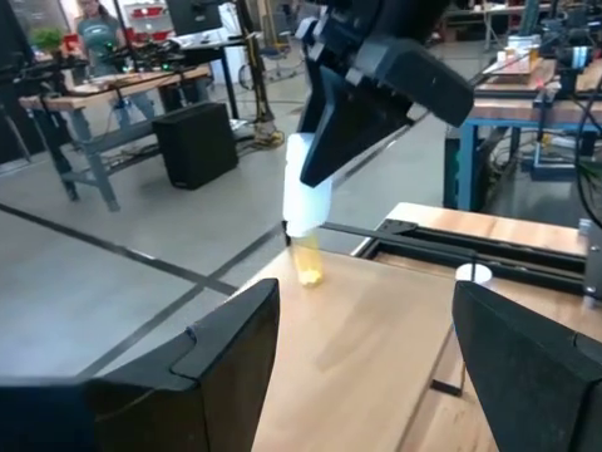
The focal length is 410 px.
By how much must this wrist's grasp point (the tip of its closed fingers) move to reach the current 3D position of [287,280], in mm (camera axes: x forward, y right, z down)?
(289, -32, 33)

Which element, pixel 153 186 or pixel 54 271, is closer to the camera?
pixel 54 271

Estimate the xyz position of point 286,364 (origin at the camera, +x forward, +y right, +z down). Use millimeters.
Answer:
(301, -10, 102)

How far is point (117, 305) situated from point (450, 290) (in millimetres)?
2073

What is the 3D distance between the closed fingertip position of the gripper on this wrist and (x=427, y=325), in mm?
225

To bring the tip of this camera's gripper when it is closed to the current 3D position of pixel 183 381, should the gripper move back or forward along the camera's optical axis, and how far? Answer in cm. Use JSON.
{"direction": "back", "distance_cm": 4.9}

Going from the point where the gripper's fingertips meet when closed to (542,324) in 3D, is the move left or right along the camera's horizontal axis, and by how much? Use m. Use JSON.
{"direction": "right", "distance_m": 0.027}

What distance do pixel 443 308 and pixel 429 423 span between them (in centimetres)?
14.7

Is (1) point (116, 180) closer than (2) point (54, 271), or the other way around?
(2) point (54, 271)

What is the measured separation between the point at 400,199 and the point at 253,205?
101.6 centimetres

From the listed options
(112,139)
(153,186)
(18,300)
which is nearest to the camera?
(18,300)

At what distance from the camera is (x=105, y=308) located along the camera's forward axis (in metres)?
2.095

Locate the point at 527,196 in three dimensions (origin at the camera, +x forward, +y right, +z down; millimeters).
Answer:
(2226, 1306, -171)

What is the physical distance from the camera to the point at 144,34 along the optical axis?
142.88 inches

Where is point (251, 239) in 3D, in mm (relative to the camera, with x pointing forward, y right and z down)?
(2486, -291, 79)

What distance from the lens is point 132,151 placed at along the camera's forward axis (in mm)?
3419

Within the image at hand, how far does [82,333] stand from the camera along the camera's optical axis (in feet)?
6.415

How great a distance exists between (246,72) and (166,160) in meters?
1.977

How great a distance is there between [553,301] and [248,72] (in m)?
4.346

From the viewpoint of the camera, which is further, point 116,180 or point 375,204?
point 116,180

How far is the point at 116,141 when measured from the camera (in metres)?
3.170

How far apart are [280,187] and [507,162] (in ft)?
5.204

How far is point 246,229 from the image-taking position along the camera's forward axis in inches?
102.75

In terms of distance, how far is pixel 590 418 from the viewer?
0.179 ft

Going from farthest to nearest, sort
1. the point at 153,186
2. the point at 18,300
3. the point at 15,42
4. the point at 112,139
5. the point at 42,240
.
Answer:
the point at 15,42 → the point at 153,186 → the point at 112,139 → the point at 42,240 → the point at 18,300

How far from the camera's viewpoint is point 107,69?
10.872 feet

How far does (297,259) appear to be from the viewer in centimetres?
38.1
